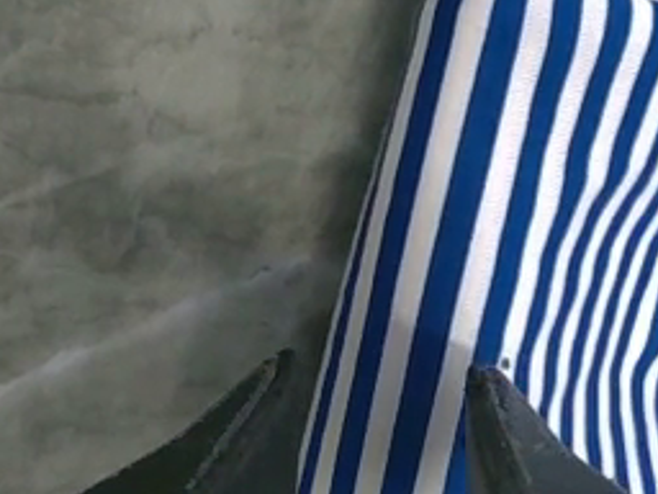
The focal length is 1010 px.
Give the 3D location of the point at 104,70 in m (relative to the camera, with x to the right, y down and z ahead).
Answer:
(-0.031, -0.025, 0.146)

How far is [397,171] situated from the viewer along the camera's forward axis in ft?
0.525

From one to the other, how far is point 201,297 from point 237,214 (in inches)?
0.59

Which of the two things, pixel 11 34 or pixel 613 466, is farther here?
pixel 613 466

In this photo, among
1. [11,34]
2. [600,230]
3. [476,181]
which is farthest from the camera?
[600,230]

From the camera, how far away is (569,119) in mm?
164

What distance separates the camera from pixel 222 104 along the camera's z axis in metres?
0.158

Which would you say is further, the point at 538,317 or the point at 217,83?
the point at 538,317

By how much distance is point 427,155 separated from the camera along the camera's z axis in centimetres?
15.7

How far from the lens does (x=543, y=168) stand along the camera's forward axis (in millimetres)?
165

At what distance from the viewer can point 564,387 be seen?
7.56 inches

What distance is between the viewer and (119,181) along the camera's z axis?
0.154 metres

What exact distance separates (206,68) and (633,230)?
8.5cm

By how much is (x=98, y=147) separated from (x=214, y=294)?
0.110 feet

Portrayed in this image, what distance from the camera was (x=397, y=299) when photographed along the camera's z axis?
16.2 cm

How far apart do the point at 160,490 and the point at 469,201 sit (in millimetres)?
80

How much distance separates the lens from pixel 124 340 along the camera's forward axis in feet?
0.538

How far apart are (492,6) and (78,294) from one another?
76 mm

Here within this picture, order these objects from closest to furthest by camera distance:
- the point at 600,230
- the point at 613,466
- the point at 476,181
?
the point at 476,181, the point at 600,230, the point at 613,466

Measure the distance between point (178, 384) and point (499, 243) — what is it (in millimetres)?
59

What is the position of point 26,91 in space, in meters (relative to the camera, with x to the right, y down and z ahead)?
(-0.041, -0.021, 0.141)

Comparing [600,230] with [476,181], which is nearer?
[476,181]

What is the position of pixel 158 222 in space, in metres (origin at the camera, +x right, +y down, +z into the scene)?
(-0.026, -0.004, 0.160)
